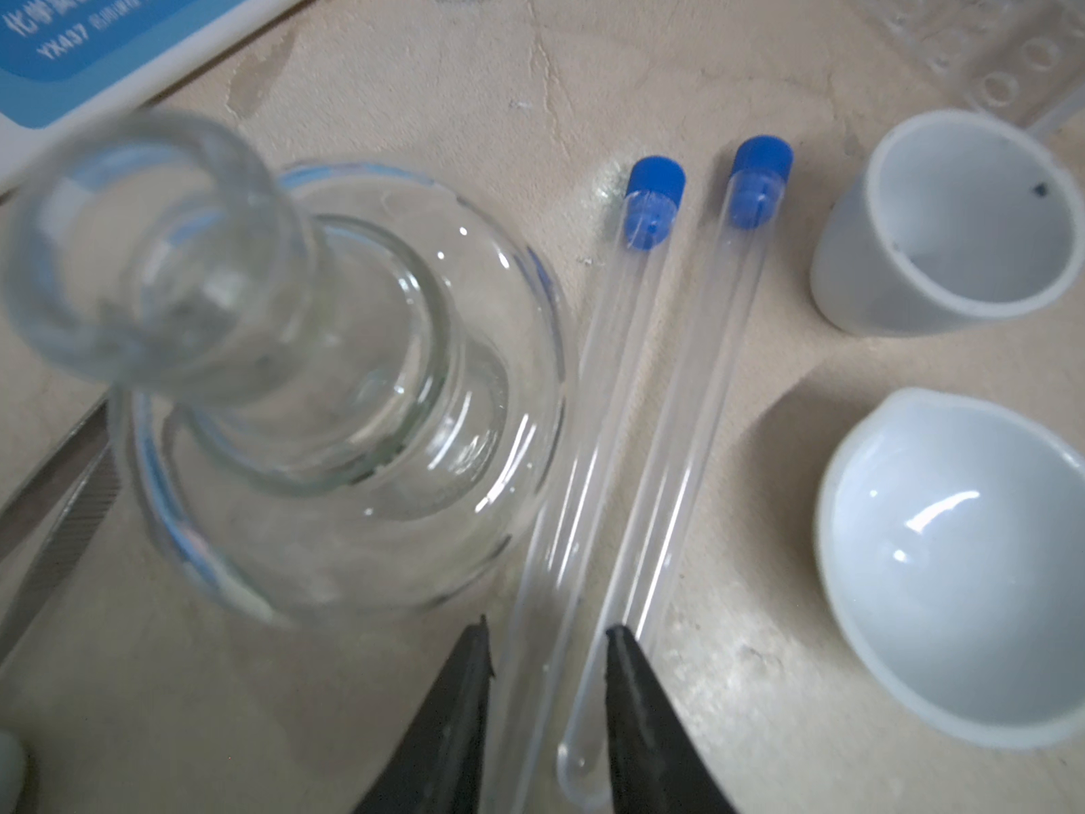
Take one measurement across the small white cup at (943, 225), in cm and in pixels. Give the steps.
True span ≈ 4.4 cm
Edges: (921, 114), (964, 326)
Apparent span = √((964 - 921)² + (326 - 114)²) = 216 px
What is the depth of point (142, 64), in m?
0.128
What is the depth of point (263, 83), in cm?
14.5
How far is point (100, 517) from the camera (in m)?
0.119
